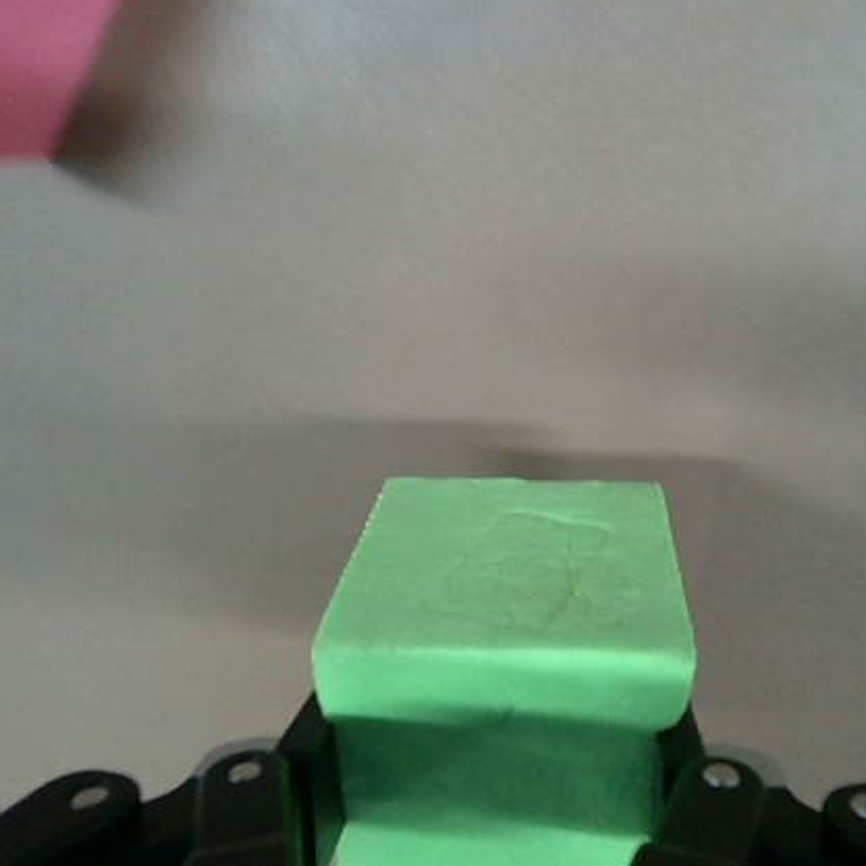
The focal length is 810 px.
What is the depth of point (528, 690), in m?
0.123
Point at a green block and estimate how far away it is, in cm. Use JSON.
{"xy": [503, 651], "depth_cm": 12.2}
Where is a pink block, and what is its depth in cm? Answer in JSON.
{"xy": [1, 3], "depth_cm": 16.3}
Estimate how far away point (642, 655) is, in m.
0.122
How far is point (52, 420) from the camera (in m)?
0.230
